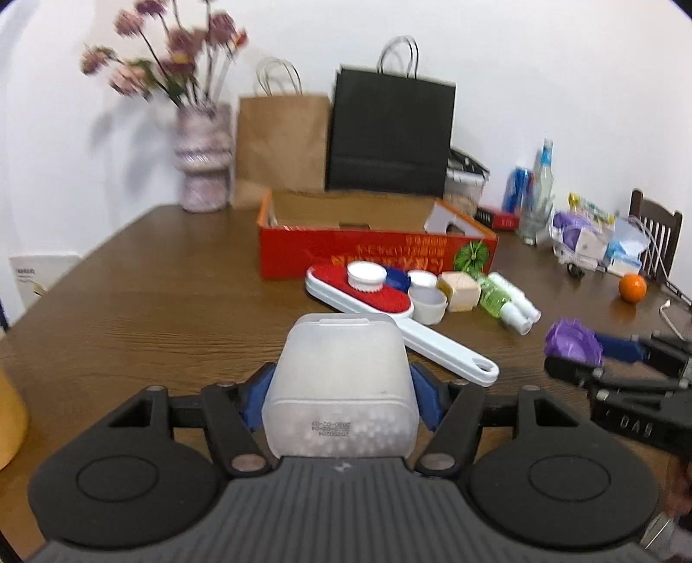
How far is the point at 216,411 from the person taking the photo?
81 millimetres

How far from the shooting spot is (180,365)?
0.249 meters

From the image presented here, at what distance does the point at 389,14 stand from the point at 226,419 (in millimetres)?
837

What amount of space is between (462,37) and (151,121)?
2.627 ft

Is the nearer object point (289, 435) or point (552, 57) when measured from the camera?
point (289, 435)

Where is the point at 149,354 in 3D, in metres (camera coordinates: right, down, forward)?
(-0.180, 0.060, 0.254)

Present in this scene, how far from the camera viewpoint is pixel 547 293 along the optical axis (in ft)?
1.434

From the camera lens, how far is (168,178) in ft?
2.277

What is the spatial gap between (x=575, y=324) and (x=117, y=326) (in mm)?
423

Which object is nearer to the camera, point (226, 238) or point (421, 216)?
point (226, 238)

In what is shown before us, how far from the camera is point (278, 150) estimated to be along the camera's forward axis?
640mm

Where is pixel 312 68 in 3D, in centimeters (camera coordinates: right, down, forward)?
(-7.4, -50.0, 60.9)

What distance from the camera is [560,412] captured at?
2.92 inches

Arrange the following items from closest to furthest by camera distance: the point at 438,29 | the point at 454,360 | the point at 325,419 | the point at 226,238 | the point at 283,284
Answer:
1. the point at 325,419
2. the point at 454,360
3. the point at 283,284
4. the point at 226,238
5. the point at 438,29

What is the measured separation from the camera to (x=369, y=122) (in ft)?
1.941

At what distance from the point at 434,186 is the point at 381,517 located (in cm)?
69.6

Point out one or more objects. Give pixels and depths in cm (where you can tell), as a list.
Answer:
- beige block (460,292): 35.6 cm
- wooden table (151,303): 32.6 cm
- open red box (371,256)
- purple cap (573,341): 19.4 cm
- frosted white plastic container (341,368)
- brown paper bag (281,143): 63.4 cm

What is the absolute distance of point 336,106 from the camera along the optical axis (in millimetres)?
573
